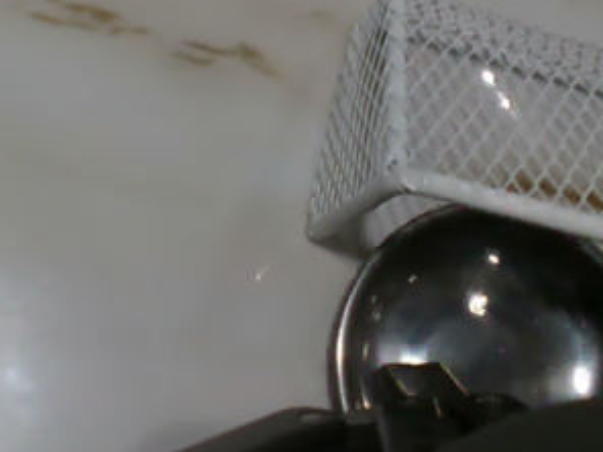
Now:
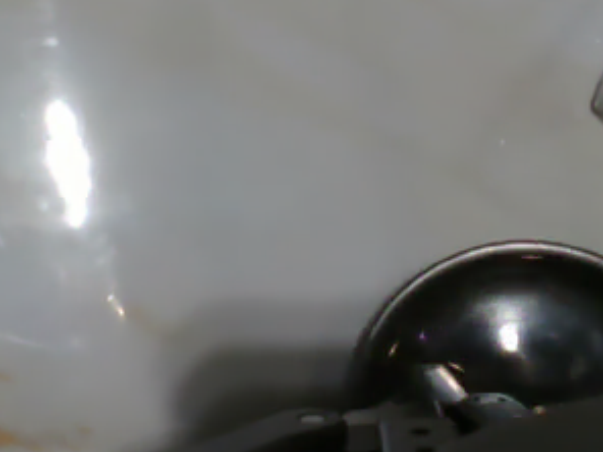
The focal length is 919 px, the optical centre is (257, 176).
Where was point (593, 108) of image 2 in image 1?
[309, 237]
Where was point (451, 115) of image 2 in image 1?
[174, 289]
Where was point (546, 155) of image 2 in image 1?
[280, 298]
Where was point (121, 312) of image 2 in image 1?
out of view
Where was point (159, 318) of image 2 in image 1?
out of view
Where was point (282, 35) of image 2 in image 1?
out of view
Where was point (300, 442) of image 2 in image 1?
on the gripper
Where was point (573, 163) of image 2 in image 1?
[308, 297]
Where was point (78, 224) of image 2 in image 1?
out of view
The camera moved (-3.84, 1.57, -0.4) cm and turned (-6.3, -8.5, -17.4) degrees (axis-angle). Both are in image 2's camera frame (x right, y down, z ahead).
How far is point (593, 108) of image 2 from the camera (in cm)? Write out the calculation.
Same point in image 1: (309, 237)
Lens distortion: small
With the camera's turn undone = (309, 237) rotated by (6.3, 8.5, 17.4) degrees = (440, 171)
Shift in x = 440 − 593 = -153 px
Pixels from centre = 440 − 257 = 183 px
Depth = (focal length × move right − pixels from centre × move ahead) ÷ shift = (919 × (-3.84) − 183 × (-0.4)) ÷ (-153) = (-3528.96 − (-73.2)) ÷ (-153) = -3455.76 ÷ (-153) = 22.6 cm
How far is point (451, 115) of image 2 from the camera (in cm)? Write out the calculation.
Same point in image 1: (174, 289)
Lens distortion: small
With the camera's turn undone = (174, 289) rotated by (6.3, 8.5, 17.4) degrees = (294, 179)
Shift in x = 294 − 451 = -157 px
Pixels from centre = 294 − 257 = 37 px
Depth = (focal length × move right − pixels from centre × move ahead) ÷ shift = (919 × (-3.84) − 37 × (-0.4)) ÷ (-157) = (-3528.96 − (-14.8)) ÷ (-157) = -3514.16 ÷ (-157) = 22.4 cm
